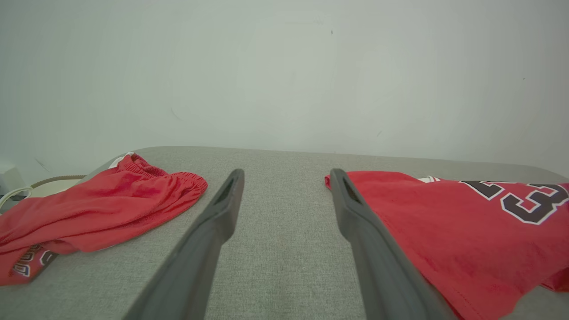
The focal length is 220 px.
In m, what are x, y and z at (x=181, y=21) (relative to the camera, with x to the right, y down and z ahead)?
(-0.232, -0.303, 0.485)

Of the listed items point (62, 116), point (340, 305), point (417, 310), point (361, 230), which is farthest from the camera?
point (62, 116)

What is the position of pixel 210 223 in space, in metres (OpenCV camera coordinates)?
(-0.025, 0.024, 0.075)

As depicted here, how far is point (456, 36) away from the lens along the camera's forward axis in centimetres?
50.6

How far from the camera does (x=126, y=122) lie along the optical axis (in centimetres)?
57.9

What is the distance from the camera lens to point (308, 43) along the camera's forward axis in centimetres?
51.1

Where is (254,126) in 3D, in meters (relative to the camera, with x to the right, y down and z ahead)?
(-0.078, -0.074, 0.592)

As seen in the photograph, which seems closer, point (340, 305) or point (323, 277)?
point (340, 305)

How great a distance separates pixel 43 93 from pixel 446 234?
0.89 m

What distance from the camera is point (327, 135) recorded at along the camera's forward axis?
1.992 feet

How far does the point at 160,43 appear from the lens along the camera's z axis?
502 mm

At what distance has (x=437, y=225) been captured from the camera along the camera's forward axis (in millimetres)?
224

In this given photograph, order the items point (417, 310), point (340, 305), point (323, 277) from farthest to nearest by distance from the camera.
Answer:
point (323, 277) → point (340, 305) → point (417, 310)

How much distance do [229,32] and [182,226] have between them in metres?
0.44

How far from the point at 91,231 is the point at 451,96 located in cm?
77.0

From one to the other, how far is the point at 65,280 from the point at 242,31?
0.52 m

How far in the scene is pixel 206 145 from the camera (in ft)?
2.00

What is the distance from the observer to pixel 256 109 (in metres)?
0.57

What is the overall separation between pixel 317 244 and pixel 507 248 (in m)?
0.18

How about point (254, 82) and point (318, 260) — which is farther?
point (254, 82)

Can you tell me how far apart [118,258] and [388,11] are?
0.65m

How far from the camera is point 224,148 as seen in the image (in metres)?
0.44
